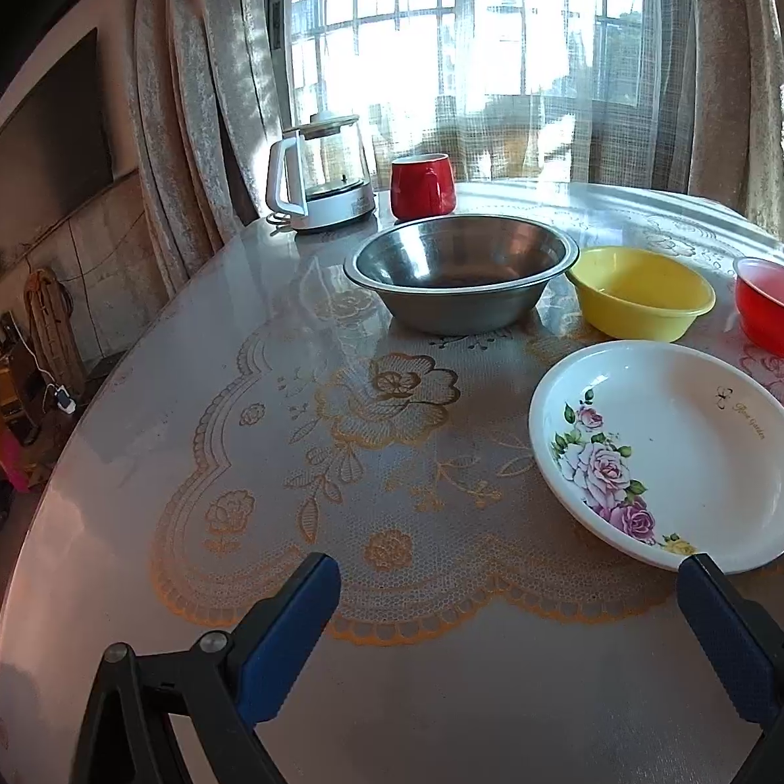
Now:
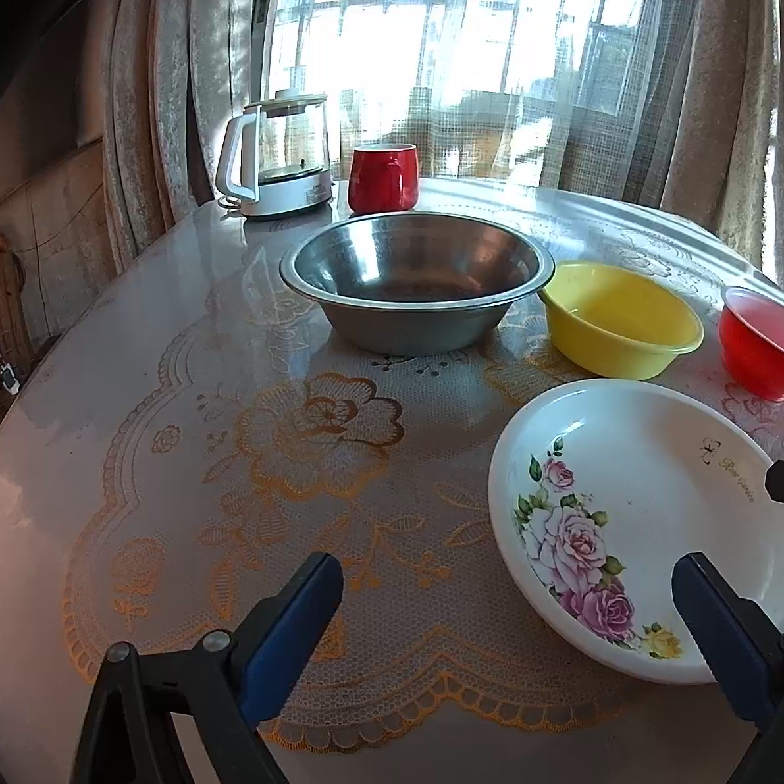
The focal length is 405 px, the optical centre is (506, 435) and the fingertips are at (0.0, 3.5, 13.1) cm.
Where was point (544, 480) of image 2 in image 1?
[577, 423]
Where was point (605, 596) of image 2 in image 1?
[629, 510]
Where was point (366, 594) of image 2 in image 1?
[431, 515]
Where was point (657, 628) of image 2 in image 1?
[675, 538]
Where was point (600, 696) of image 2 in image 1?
[628, 594]
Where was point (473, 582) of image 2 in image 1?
[520, 502]
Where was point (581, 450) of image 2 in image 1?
[608, 398]
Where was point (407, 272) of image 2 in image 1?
[453, 268]
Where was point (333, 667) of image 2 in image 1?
[402, 573]
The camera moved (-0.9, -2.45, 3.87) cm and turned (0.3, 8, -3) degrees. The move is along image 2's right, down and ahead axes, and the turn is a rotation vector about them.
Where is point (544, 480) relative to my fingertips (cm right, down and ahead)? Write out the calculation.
Match in image 1: (577, 423)
Lens distortion: small
Corrected for the turn = (577, 423) rotated by (-0.3, -8, 3) degrees = (520, 427)
Parallax in y = 427 − 480 = -53 px
Pixels from centre = 427 − 435 = -8 px
Depth = (focal length × move down − pixels from centre × move ahead) ÷ parallax = (405 × (-2.45) − (-8) × 3.87) ÷ (-53) = (-992.25 − (-30.96)) ÷ (-53) = -961.29 ÷ (-53) = 18.1 cm
Right of the camera = (x − centre x) × depth ÷ focal length = (544 − 506) × 18.1 ÷ 405 = 1.7 cm
Down from the camera = (y − centre y) × depth ÷ focal length = (480 − 435) × 18.1 ÷ 405 = 2.0 cm
Offset = (right, down, depth) − fingertips = (1.7, 2.0, 18.1) − (0.0, 3.5, 13.1) = (1.7, -1.5, 5.0) cm
Between the fingers? no
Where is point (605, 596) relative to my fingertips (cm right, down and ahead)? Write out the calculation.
Match in image 1: (629, 510)
Lens distortion: too large to triangulate
Estimated depth ≈ 14.5 cm
Right of the camera ≈ 3.8 cm
Down from the camera ≈ 6.2 cm
Offset = (right, down, depth) − fingertips = (3.8, 6.2, 14.5) − (0.0, 3.5, 13.1) = (3.8, 2.7, 1.4) cm
Between the fingers? no
